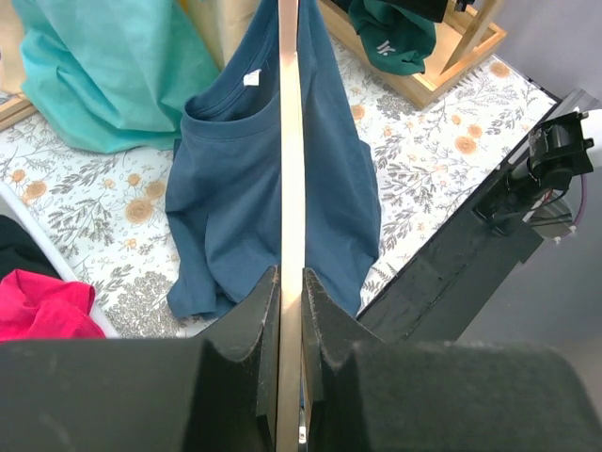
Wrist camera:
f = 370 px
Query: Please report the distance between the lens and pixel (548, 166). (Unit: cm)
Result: 51.7 centimetres
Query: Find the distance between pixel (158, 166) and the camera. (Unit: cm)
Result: 58.5 centimetres
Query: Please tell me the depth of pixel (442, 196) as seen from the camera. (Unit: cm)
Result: 61.2 centimetres
